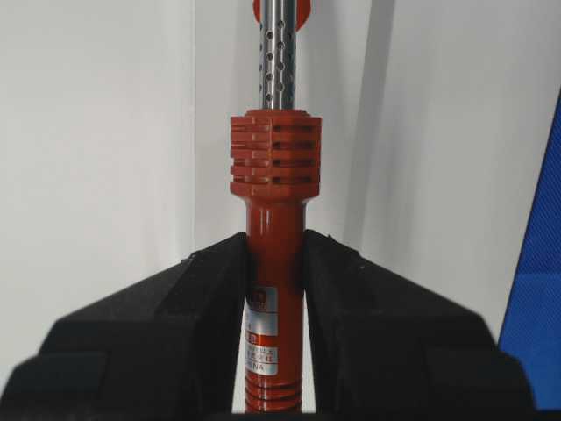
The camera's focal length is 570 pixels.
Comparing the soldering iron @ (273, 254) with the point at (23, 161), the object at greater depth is the point at (23, 161).
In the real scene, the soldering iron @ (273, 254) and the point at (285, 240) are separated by 0.5 centimetres, point to point.
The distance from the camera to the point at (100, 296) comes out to 24.2 centimetres.
